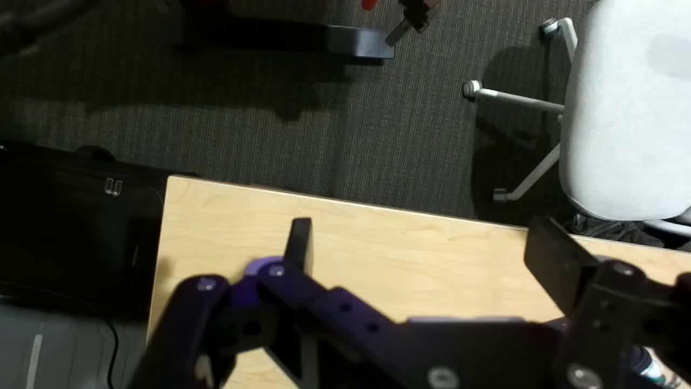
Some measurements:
### Find out if the spot at (536,60) is farther than 300 cm from the camera
No

### Find out if the spot at (647,123) is farther than 160 cm from the camera
No

### Find out if the spot at (292,250) is farther than 9 cm from the camera
Yes

### Find out if the spot at (490,159) is farther than 200 cm from the camera
No

### Find out if the spot at (180,24) is farther than 200 cm from the camera
No

### Find out if the spot at (568,295) is farther than 8 cm from the camera
Yes

### Distance of the spot at (397,42) from the lens? Use a full sentence.
The estimated depth of the spot at (397,42) from the camera is 115.3 cm.

### What's the 3D distance the spot at (180,24) to the spot at (490,159)? Use a full sentence.
Measured point to point, the spot at (180,24) and the spot at (490,159) are 104.6 cm apart.

